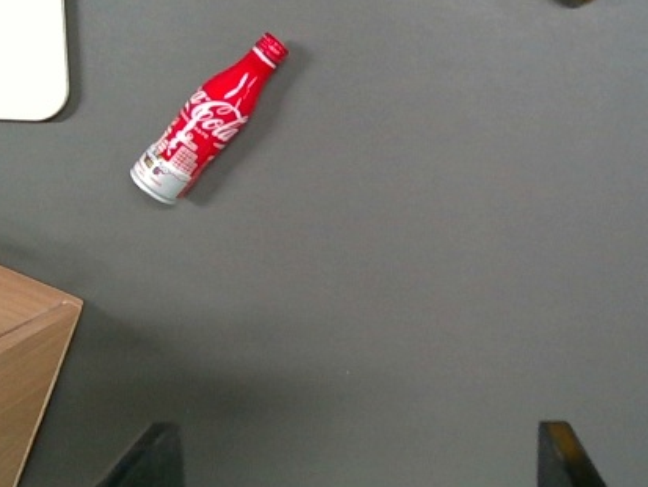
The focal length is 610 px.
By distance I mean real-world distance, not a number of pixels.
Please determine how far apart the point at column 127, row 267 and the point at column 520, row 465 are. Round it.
about 47 cm
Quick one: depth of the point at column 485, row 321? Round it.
about 63 cm
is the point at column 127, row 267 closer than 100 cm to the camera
yes
